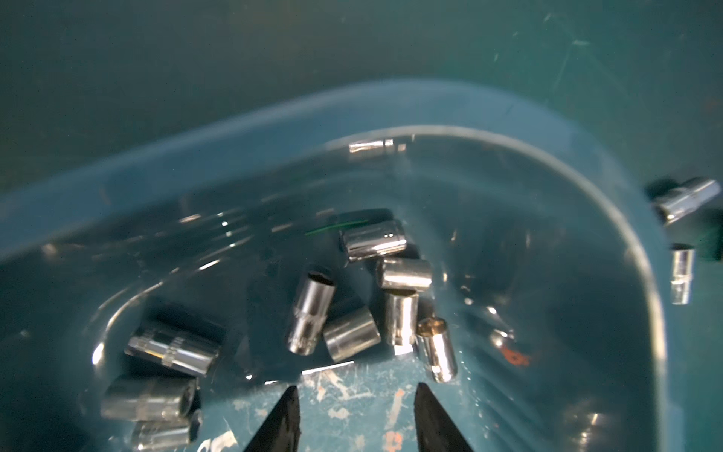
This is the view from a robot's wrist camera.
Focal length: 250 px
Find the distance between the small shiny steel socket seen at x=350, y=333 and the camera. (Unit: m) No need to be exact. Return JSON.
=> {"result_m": 0.09}
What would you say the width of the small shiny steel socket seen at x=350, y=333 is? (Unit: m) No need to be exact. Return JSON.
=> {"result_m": 0.02}
